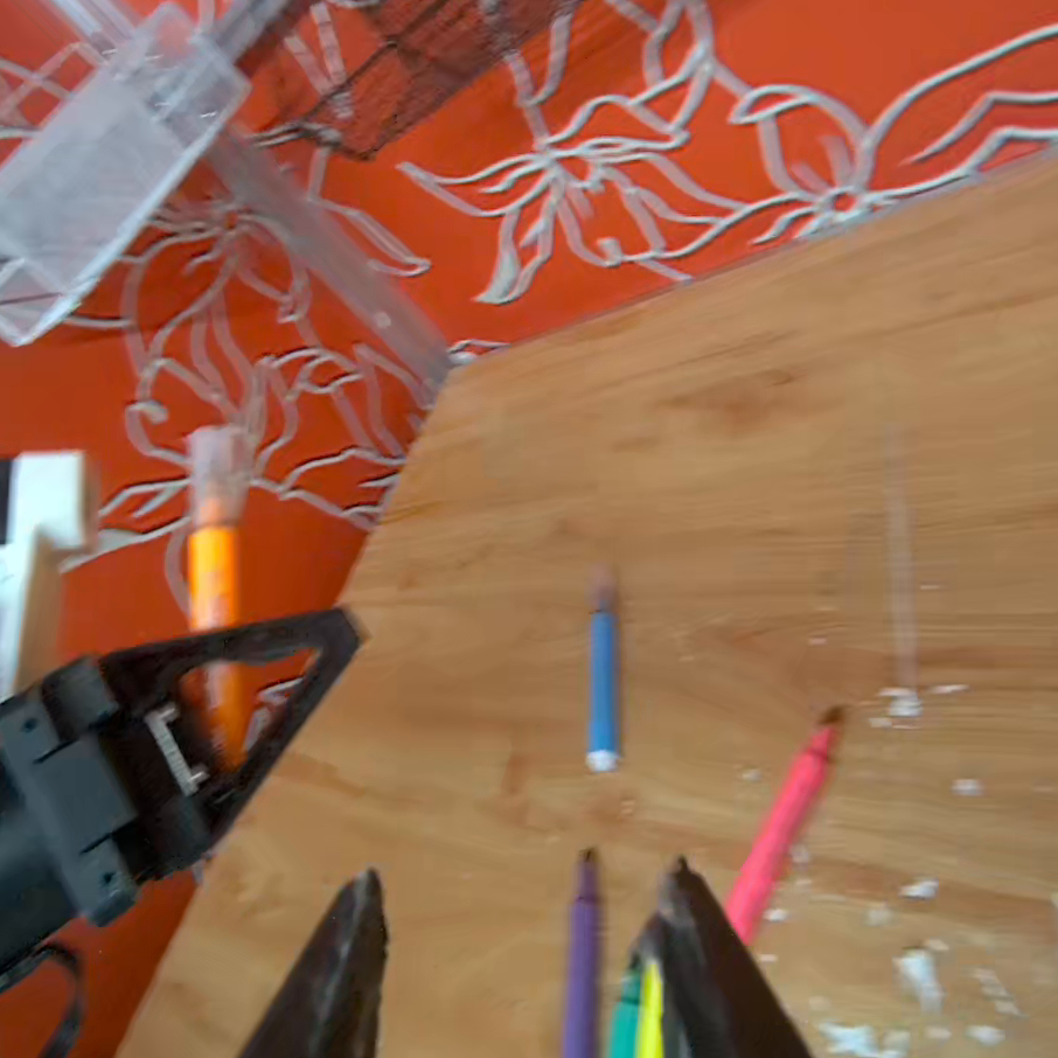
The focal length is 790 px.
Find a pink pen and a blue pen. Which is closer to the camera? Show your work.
Pink pen: pixel (768, 855), depth ~ 36.3 cm
Blue pen: pixel (604, 583), depth ~ 55.5 cm
Compare the depths: 36.3 < 55.5
Answer: pink pen
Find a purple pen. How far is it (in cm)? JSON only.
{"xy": [582, 1006], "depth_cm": 38.1}
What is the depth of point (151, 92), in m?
0.63
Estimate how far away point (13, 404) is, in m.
0.66
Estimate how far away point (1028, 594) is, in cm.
36.5
